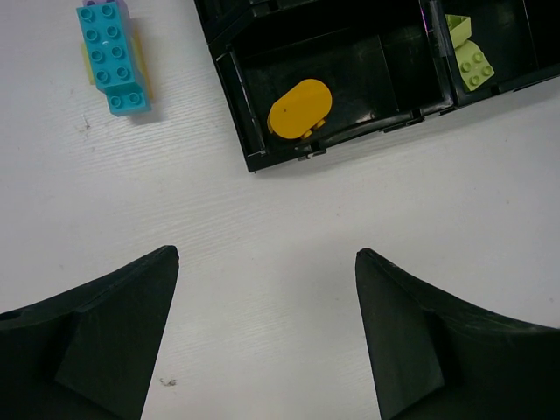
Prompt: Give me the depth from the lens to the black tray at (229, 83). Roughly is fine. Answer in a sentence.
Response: It's roughly 302 millimetres from the lens.

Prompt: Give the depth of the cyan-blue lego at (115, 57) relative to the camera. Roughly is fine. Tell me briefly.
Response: About 268 millimetres from the camera.

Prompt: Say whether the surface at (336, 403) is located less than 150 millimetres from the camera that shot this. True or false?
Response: False

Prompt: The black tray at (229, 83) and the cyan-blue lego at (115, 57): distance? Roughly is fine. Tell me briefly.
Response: Looks like 93 millimetres.

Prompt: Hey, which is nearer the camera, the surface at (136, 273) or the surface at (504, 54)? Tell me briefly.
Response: The surface at (136, 273), I think.

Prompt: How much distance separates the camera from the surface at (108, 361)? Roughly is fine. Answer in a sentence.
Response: It's roughly 89 millimetres from the lens.

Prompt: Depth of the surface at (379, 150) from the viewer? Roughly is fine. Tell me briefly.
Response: About 357 millimetres.

